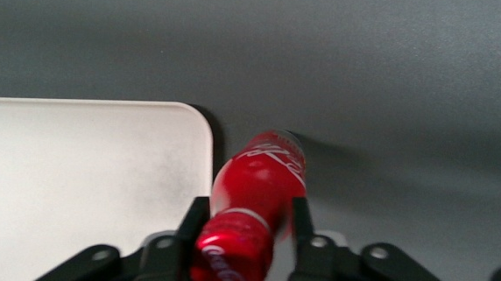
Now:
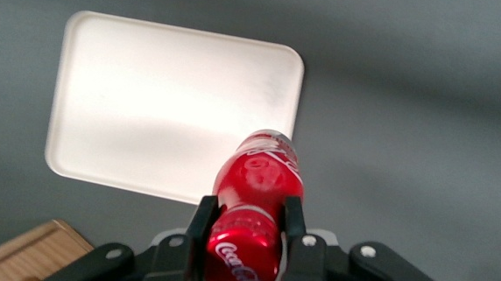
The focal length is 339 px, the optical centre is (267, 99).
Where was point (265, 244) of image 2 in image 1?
moved
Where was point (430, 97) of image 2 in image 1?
[451, 152]
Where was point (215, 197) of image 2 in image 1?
on the gripper
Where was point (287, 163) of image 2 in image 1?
moved
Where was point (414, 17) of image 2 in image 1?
[399, 10]
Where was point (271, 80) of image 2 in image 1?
[166, 161]
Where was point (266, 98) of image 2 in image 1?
[164, 193]
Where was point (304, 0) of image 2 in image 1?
[200, 15]
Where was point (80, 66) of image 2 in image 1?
out of view
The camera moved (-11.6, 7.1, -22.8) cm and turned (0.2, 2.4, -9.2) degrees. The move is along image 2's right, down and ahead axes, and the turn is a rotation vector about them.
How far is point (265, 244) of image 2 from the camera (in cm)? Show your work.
Same point in image 1: it moved, so can't triangulate
Depth by eye ≈ 11.4 cm
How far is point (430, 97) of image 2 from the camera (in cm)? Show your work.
Same point in image 1: (451, 152)
Lens distortion: small
With the camera's turn undone = (451, 152) rotated by (-0.2, -2.4, 9.2) degrees = (423, 179)
Disparity in y = 179 - 97 = 82 px
Pixels from centre = 179 - 99 = 80 px
Depth = (focal length · move down - pixels from centre · move ahead) / disparity = (339 · 7.1 - 80 · (-22.8)) / 82 = (2406.9 - (-1824)) / 82 = 4230.9 / 82 = 51.6 cm
